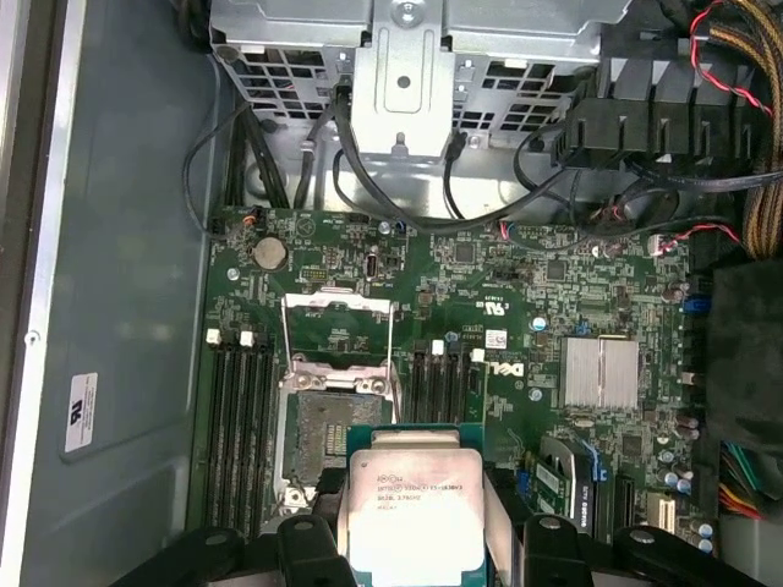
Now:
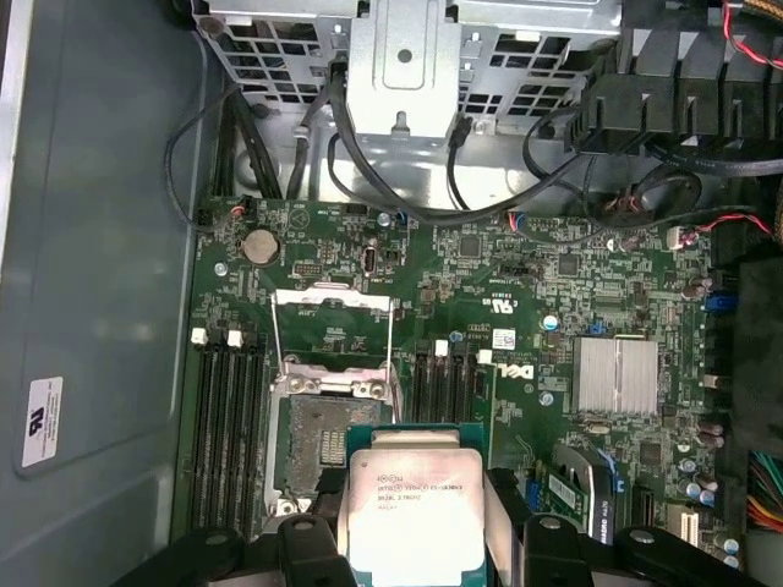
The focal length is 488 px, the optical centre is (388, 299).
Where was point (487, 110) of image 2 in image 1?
[481, 126]
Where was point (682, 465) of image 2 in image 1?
[661, 456]
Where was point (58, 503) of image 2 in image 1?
[92, 486]
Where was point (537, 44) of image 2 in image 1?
[525, 70]
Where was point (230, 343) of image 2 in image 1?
[242, 342]
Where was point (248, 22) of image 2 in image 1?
[261, 50]
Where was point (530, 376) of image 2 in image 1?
[520, 373]
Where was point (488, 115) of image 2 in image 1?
[482, 130]
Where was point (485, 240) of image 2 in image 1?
[478, 247]
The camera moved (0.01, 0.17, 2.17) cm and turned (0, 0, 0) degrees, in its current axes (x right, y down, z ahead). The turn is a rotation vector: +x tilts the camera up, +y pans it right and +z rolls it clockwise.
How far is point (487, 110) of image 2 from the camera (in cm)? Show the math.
In image 1: (481, 126)
Lens distortion: small
With the camera's turn undone = (481, 126) rotated by (0, 0, 0) degrees = (481, 126)
Parallax in y = 126 − 110 = 16 px
Pixels from centre = 126 − 299 = -173 px
Depth = (focal length × move down − pixels from centre × move ahead) ÷ parallax = (488 × 0.17 − (-173) × 2.17) ÷ 16 = (82.96 − (-375.41)) ÷ 16 = 458.37 ÷ 16 = 28.6 cm
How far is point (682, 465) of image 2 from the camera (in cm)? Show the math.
In image 1: (661, 456)
Lens distortion: small
With the camera's turn undone = (661, 456) rotated by (0, 0, 0) degrees = (661, 456)
Parallax in x = 661 − 682 = -21 px
Pixels from centre = 661 − 388 = 273 px
Depth = (focal length × move right − pixels from centre × move ahead) ÷ parallax = (488 × 0.01 − 273 × 2.17) ÷ (-21) = (4.88 − 592.41) ÷ (-21) = -587.53 ÷ (-21) = 28.0 cm
